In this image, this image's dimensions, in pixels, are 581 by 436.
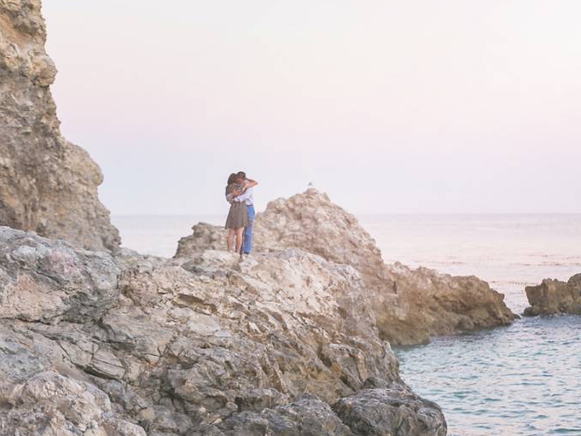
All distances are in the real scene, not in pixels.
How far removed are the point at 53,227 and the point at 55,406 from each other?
1397cm

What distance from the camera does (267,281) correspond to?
1480cm

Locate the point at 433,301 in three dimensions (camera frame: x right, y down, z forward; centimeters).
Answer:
(745, 435, 3395)

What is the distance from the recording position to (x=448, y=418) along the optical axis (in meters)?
17.6

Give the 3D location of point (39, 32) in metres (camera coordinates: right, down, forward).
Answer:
(-6.92, -5.11, 18.21)

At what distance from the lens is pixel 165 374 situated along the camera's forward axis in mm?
10936

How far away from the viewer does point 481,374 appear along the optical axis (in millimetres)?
22868

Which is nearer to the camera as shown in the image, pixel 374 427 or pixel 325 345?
pixel 374 427

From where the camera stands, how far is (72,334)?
10.7 metres

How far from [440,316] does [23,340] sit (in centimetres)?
2610

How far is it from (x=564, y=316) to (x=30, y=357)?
31938 millimetres

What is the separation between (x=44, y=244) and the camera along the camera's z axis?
35.4 feet

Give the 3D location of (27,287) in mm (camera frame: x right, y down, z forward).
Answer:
(-4133, 1101, 10390)

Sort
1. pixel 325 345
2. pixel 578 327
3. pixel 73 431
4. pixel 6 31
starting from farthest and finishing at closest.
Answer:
pixel 578 327
pixel 6 31
pixel 325 345
pixel 73 431

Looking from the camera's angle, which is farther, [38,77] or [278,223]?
[278,223]

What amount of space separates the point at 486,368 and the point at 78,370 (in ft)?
57.8

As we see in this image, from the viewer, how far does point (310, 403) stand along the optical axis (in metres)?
11.4

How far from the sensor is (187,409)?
35.0ft

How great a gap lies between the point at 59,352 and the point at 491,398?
13647 mm

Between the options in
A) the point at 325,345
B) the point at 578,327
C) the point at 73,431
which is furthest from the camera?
the point at 578,327

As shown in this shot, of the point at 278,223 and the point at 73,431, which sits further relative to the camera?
the point at 278,223

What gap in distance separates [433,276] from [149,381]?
25.8 m

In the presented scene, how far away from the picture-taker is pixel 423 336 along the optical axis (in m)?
30.3
